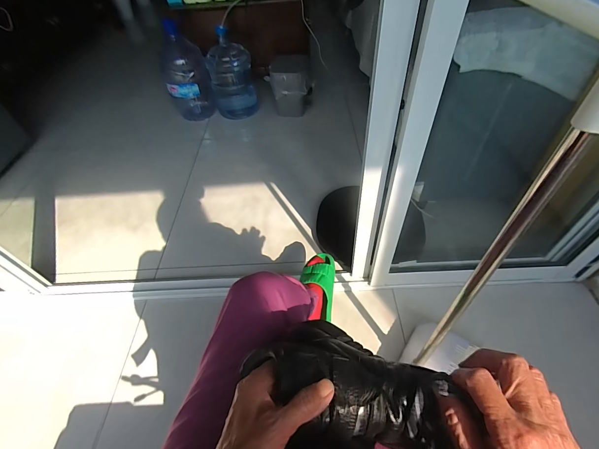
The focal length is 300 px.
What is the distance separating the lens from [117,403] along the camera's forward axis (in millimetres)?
796

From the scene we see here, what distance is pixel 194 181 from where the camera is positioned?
135.2 cm

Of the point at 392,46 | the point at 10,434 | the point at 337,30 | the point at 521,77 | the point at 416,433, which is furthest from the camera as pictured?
the point at 337,30

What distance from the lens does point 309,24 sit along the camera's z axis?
154.5 cm

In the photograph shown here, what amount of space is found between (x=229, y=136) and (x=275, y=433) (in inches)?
70.15

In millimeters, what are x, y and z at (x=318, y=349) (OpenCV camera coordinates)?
(19, 122, 296)

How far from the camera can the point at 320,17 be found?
1498mm

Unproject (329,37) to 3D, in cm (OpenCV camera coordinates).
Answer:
(15.2, -95.5, 154.4)

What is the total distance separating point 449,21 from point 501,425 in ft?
1.55

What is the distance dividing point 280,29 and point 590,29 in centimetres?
170.8

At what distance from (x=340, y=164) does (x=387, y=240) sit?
650 mm

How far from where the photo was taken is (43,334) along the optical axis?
96.9 cm

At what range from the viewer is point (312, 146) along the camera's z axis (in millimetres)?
1510

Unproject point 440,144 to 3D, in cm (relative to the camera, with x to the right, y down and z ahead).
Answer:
(47.8, -27.2, 102.9)

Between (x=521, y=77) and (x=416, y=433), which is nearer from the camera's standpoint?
(x=416, y=433)

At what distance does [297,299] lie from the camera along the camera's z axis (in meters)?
0.43

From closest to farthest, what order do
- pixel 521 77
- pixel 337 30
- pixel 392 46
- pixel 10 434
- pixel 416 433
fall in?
pixel 416 433
pixel 392 46
pixel 521 77
pixel 10 434
pixel 337 30

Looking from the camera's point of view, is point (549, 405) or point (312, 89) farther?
point (312, 89)

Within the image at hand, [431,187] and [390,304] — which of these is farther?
[431,187]

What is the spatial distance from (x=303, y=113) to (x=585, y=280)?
1.40m

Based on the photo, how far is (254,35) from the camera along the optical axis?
5.466 ft

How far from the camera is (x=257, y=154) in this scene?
1570 mm

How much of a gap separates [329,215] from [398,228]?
41.0 centimetres
